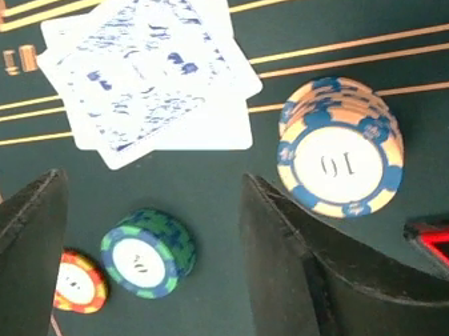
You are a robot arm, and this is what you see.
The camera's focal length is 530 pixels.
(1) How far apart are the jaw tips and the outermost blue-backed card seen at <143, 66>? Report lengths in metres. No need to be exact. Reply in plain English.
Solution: Close to 0.08 m.
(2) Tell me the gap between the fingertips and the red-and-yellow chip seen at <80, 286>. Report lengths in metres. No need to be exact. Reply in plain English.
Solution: Around 0.16 m, I'd say.
